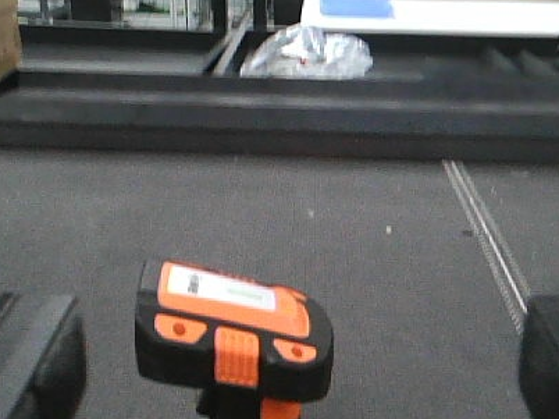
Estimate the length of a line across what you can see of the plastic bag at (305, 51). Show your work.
True size: about 27.9 cm
Edges: (258, 51), (369, 53)
Size in the image = sqrt((369 - 258)^2 + (53 - 51)^2) = 111 px
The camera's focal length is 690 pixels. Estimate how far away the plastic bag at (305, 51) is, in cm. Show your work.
Distance from the camera = focal length * true size / size in the image = 690 * 27.9 / 111 = 173.4 cm
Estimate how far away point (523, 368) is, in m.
0.109
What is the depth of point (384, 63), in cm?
186.8
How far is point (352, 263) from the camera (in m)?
0.711
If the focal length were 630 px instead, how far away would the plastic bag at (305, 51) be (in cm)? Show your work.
Distance from the camera = focal length * true size / size in the image = 630 * 27.9 / 111 = 158.4 cm
